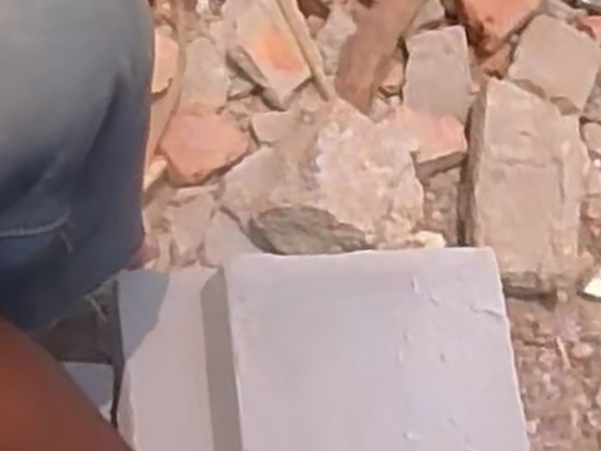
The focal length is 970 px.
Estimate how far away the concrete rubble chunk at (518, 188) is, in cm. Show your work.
Endpoints: (531, 92), (518, 295)
Actual size ≈ 19.6 cm
Size in pixels = sqrt((531 - 518)^2 + (295 - 92)^2) = 203 px
Distance from the camera = focal length * actual size / size in pixels = 970 * 19.6 / 203 = 93.7 cm
